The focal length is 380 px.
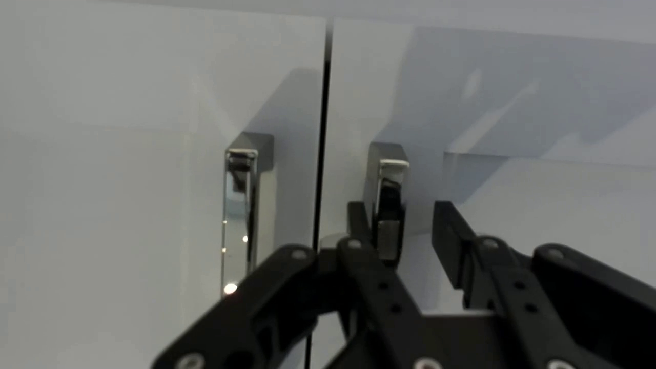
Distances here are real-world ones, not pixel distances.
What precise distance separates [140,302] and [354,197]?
0.120 m

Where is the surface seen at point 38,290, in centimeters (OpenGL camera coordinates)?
(-14.6, -5.2, -18.8)

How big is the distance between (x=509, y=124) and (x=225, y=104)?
0.419 feet

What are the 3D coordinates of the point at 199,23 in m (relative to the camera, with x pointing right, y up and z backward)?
(-0.057, 0.069, -0.162)

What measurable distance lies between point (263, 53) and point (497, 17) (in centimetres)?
11.2

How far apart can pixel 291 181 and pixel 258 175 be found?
0.027 m

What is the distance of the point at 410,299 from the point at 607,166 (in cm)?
14.3

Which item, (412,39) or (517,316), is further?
(412,39)

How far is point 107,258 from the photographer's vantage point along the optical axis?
0.185 m

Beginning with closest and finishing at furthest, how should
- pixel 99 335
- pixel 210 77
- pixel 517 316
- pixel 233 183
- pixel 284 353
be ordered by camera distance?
pixel 517 316 → pixel 284 353 → pixel 233 183 → pixel 210 77 → pixel 99 335

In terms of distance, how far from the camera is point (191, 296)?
0.188 meters

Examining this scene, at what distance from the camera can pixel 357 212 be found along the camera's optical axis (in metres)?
0.155

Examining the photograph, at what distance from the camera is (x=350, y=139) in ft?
0.553

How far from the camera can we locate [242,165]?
0.142 metres

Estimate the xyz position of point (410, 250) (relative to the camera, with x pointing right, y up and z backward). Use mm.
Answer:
(38, -31, -179)

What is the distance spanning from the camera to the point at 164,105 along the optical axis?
169mm

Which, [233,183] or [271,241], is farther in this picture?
[271,241]

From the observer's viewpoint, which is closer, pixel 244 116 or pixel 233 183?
pixel 233 183

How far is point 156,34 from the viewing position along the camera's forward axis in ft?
0.535

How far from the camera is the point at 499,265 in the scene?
10.8 centimetres

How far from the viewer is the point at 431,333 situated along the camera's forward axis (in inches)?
3.06

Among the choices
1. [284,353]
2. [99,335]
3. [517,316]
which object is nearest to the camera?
[517,316]

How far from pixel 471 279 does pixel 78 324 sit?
0.191 meters
